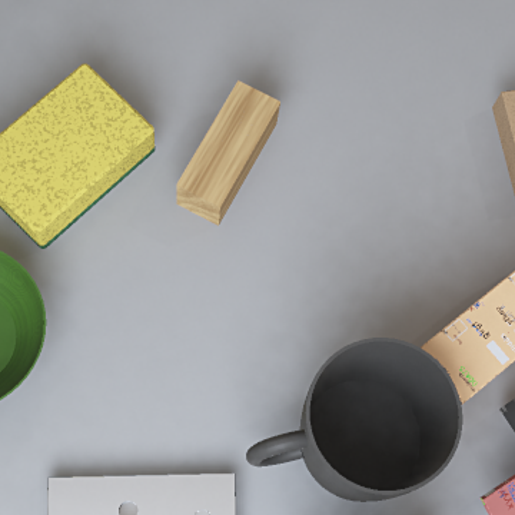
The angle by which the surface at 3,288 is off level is 52 degrees.
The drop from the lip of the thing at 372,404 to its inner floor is 0.08m.
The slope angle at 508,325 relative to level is 0 degrees.
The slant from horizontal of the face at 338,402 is 0 degrees.
